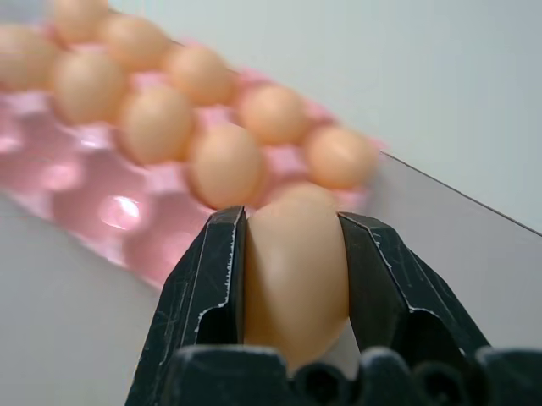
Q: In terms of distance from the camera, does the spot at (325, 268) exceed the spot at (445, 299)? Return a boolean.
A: true
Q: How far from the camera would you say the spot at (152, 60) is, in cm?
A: 20.1
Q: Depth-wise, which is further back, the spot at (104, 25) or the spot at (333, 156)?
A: spot at (104, 25)
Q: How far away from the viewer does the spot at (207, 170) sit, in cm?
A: 16.6
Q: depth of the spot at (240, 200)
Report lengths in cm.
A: 17.0
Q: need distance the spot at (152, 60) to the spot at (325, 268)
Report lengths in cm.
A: 17.5
